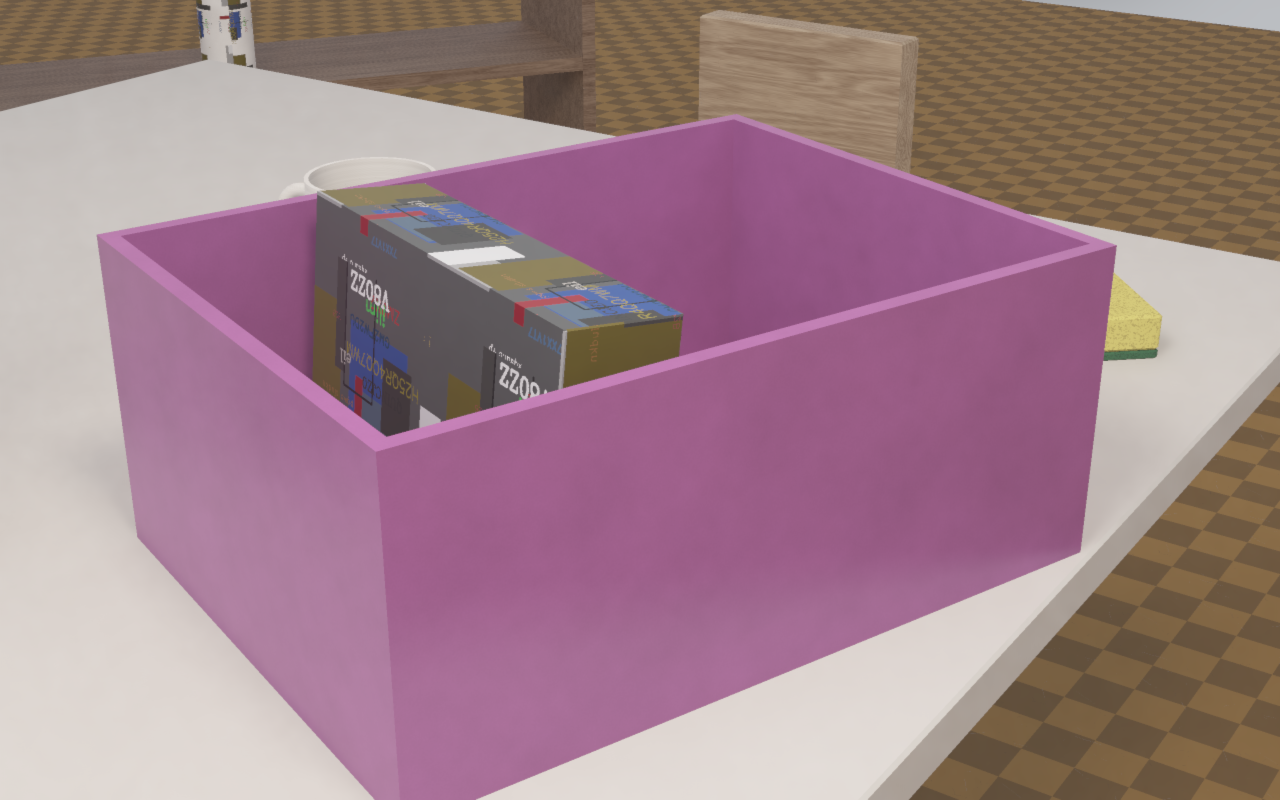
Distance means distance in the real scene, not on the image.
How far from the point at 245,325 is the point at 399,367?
11.7 cm

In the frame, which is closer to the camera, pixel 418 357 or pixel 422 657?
pixel 422 657

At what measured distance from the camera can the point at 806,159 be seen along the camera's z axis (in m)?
1.01

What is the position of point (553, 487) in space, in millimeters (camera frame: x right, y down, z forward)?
(-34, 35, 686)

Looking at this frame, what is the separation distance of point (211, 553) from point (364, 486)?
20.7 cm

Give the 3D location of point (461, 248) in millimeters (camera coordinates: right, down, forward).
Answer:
(-84, -71, 813)

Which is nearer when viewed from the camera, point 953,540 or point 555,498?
point 555,498

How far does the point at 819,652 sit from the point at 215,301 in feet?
1.17

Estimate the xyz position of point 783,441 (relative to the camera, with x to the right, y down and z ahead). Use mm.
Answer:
(62, 18, 753)

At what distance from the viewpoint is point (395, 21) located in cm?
525.8

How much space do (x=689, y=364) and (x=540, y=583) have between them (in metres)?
0.11

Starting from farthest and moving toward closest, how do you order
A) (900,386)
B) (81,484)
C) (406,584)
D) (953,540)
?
(81,484) → (953,540) → (900,386) → (406,584)

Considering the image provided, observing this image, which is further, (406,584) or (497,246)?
(497,246)

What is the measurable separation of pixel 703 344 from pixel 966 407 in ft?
1.01

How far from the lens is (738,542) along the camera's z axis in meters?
0.76

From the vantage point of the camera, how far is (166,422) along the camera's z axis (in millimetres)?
834

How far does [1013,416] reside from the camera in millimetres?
839

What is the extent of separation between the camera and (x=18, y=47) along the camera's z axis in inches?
194.35

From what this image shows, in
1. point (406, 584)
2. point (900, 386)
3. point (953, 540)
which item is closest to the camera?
point (406, 584)

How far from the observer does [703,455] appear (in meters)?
0.73

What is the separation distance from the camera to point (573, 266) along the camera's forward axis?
2.629 feet

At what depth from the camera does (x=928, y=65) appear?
4735mm

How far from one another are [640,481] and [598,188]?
34.0 cm
